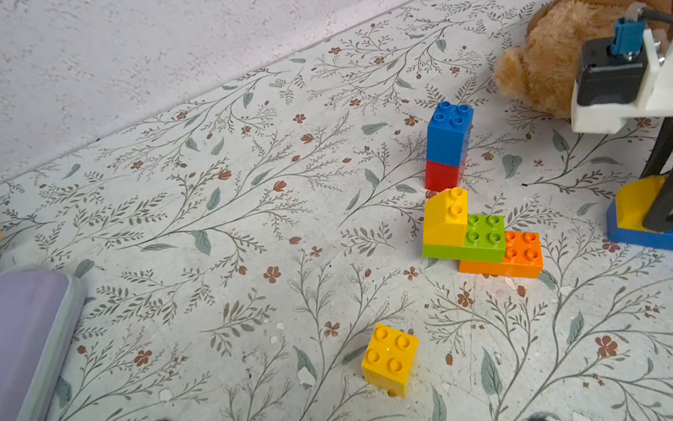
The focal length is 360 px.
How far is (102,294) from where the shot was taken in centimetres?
36.3

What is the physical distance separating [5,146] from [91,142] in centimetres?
9.1

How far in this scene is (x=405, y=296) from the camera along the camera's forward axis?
0.993 feet

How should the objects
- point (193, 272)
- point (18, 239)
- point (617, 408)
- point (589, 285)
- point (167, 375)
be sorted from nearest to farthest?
point (617, 408)
point (589, 285)
point (167, 375)
point (193, 272)
point (18, 239)

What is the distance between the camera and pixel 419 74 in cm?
48.1

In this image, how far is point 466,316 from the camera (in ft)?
0.927

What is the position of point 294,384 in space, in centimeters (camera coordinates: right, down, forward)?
(-3.2, 12.7, 27.8)

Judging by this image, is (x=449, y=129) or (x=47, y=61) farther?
(x=47, y=61)

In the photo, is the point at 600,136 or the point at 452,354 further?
the point at 600,136

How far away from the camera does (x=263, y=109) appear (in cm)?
49.3

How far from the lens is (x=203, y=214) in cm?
40.2

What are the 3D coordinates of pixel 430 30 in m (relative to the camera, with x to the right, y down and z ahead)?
(0.139, -0.247, 0.540)

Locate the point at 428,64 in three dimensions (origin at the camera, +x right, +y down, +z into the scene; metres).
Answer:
(0.125, -0.183, 0.491)

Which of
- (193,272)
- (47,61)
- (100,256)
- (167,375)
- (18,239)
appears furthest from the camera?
(47,61)

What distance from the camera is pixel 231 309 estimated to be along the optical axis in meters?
0.328

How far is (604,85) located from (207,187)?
378 millimetres

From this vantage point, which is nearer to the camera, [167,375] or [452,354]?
[452,354]

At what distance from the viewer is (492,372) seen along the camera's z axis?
25.5 centimetres

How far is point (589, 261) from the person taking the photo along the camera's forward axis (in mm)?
289

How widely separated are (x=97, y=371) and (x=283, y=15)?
484 millimetres

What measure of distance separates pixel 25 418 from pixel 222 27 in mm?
466

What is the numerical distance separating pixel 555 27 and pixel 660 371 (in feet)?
0.971
